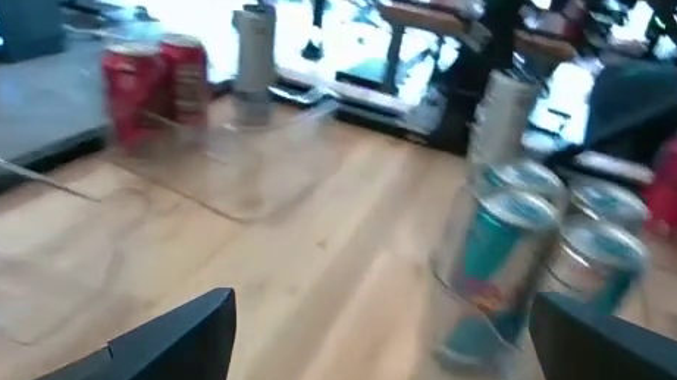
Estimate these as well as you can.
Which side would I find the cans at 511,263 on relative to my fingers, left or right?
right
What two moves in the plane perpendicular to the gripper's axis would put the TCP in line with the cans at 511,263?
right 9.6 cm, down 6.5 cm
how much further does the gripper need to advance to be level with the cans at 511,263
~17.7 cm
